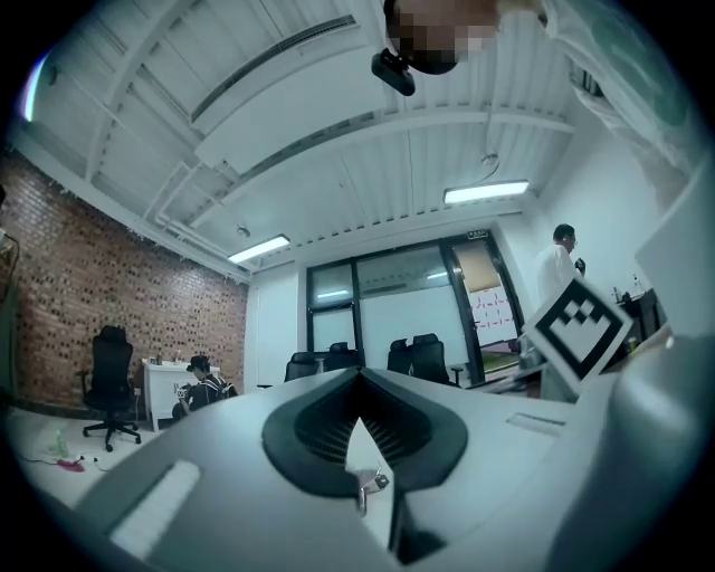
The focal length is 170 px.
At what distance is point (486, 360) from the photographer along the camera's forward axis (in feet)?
6.640

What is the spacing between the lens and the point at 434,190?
81.08 inches

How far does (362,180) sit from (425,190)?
0.891 meters

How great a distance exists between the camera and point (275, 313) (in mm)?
2935

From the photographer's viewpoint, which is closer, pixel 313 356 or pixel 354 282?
pixel 313 356

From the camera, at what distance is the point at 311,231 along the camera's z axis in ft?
9.042

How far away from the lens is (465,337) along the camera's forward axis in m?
2.222

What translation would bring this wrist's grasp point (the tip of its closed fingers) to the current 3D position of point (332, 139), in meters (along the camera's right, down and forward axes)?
(-0.231, -1.380, 1.129)

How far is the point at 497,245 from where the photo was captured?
2371 mm

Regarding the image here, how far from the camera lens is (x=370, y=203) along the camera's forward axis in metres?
2.289

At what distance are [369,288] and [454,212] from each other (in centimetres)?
191.9

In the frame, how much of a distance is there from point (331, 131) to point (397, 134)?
0.664 m

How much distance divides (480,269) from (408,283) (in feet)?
4.129

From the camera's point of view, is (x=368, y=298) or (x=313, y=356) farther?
(x=368, y=298)

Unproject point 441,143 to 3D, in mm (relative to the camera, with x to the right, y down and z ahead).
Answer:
(932, -1557, 1411)

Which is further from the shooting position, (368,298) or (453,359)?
(368,298)

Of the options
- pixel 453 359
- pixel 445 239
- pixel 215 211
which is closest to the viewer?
pixel 215 211

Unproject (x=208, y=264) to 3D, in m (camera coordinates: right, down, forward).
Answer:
(-2.649, -0.372, 2.424)

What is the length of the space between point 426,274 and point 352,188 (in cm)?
177.3

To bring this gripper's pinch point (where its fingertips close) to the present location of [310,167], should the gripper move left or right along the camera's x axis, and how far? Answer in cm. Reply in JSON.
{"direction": "left", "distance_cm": 54.1}

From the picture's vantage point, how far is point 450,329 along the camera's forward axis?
2.339 metres

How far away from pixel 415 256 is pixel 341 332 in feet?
6.045

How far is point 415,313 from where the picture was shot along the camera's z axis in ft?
8.437

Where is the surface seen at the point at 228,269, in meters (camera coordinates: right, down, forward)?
(-2.501, -0.297, 2.816)

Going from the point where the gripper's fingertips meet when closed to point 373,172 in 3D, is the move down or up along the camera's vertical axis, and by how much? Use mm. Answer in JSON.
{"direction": "up", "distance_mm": 1408}

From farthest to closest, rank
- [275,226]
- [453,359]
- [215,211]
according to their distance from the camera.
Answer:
1. [275,226]
2. [453,359]
3. [215,211]

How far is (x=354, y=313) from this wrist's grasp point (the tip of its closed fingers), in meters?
2.706
